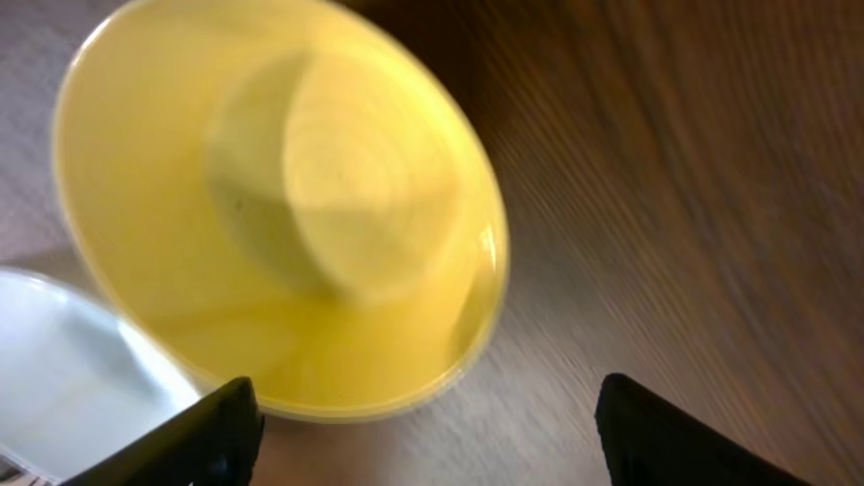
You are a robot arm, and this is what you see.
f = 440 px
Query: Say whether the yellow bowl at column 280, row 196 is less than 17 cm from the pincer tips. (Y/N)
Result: Y
